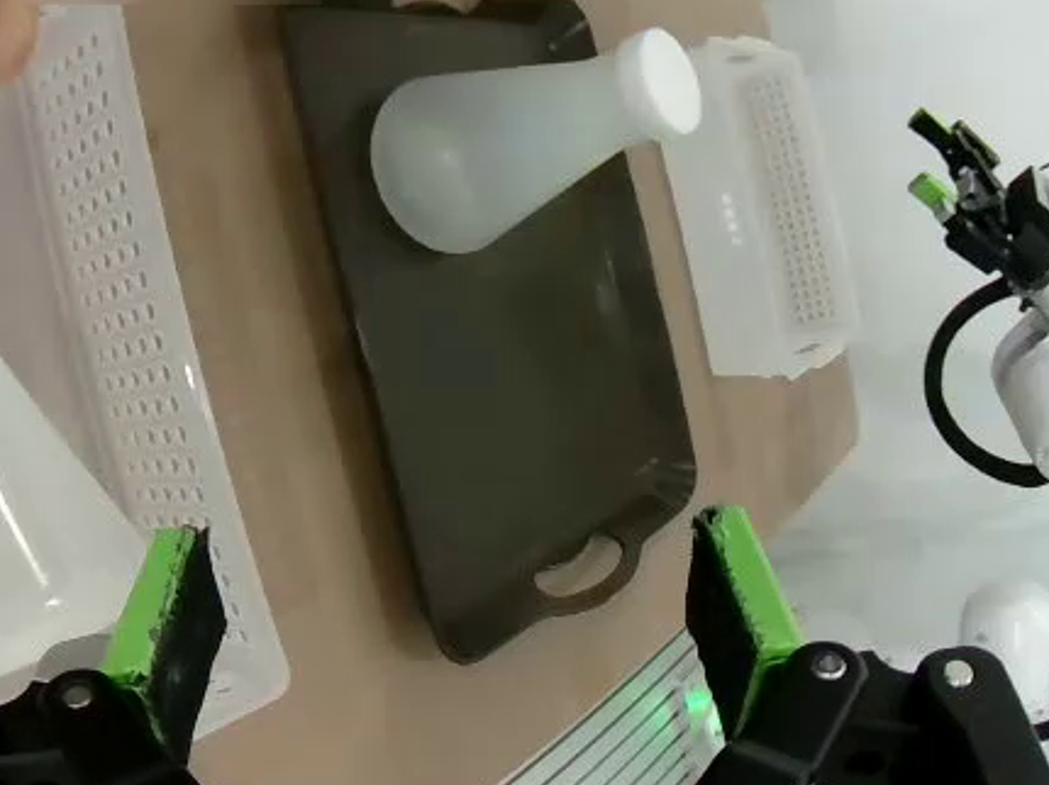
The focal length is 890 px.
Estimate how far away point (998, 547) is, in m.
1.417
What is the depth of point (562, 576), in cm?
53.4
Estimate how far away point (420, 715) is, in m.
0.442
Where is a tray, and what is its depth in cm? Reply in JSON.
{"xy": [520, 362], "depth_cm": 54.7}
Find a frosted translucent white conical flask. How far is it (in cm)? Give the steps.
Pixel: (472, 147)
Endpoints: (377, 179), (699, 111)
Size in the image = √((699 − 377)² + (179 − 111)²) = 329 px
Actual size ≈ 16.9 cm
Distance from the camera = focal length × actual size / size in the image = 890 × 16.9 / 329 = 45.7 cm
